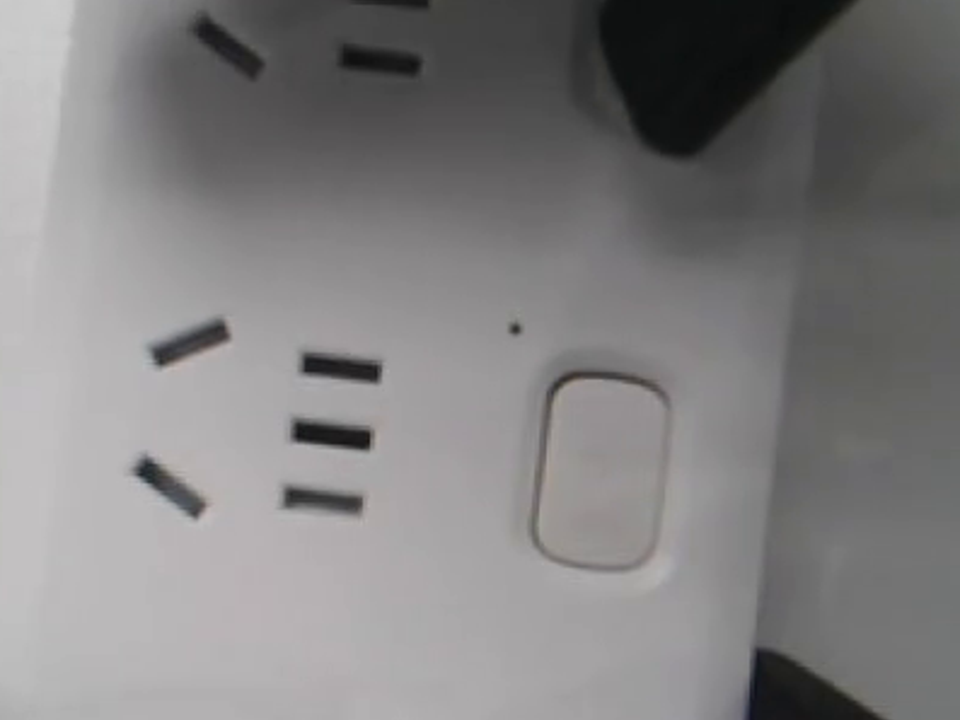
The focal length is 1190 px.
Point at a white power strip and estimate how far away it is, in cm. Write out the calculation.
Position in the image: (363, 689)
Edges: (18, 415), (765, 508)
Span in the image = sqrt((765 - 18)**2 + (508 - 415)**2) = 753 px
Actual span ~ 7.1 cm
Distance = focal length * actual span / span in the image = 1190 * 7.1 / 753 = 11.2 cm
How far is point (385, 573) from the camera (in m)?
0.110
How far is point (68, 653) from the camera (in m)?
0.109
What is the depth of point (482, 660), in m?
0.109
